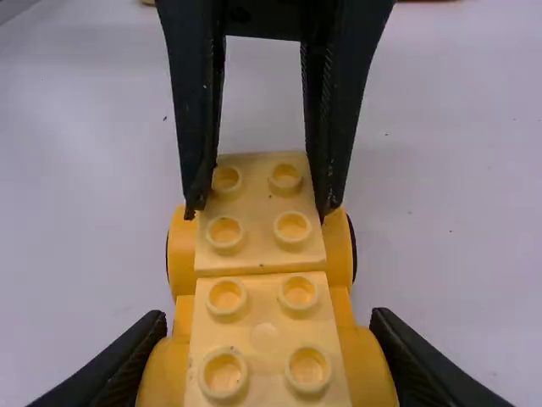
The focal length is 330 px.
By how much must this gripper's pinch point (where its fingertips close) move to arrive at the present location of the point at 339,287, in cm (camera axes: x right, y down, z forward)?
(1.9, -1.1, 0.2)

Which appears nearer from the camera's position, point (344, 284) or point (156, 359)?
point (156, 359)

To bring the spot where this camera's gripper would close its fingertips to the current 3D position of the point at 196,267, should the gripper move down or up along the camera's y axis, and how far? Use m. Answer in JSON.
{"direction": "up", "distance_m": 0.020}

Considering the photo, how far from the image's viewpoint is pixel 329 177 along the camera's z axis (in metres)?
0.079

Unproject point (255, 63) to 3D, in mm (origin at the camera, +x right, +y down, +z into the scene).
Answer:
(-13, -113, 259)

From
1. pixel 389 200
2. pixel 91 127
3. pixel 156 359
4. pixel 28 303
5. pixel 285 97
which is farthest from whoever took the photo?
pixel 285 97

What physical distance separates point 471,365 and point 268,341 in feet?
0.250

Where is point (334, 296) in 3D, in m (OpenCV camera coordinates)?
(0.018, 0.025, 0.094)

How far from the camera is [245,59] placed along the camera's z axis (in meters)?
0.263

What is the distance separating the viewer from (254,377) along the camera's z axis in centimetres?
6.4

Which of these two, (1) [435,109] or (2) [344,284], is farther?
(1) [435,109]

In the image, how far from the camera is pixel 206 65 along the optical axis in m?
0.070

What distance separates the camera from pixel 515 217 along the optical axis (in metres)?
0.146

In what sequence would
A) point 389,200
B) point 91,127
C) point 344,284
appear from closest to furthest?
1. point 344,284
2. point 389,200
3. point 91,127

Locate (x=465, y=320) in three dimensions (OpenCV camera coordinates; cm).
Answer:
(6.7, 3.9, 11.5)

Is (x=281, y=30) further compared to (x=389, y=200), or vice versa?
(x=389, y=200)

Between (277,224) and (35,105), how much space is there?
223 mm

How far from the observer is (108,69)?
0.257 metres

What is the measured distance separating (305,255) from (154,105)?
180mm

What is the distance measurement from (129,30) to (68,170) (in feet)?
0.675

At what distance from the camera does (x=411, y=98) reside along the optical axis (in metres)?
0.218

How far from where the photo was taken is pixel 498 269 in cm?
12.8

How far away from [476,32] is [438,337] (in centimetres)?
30.5

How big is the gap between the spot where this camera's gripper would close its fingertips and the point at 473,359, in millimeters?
66

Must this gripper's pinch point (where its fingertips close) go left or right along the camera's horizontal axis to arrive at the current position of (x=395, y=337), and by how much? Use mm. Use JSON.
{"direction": "right", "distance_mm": 29}

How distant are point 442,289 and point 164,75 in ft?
0.755

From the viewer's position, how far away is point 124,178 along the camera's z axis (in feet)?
0.551
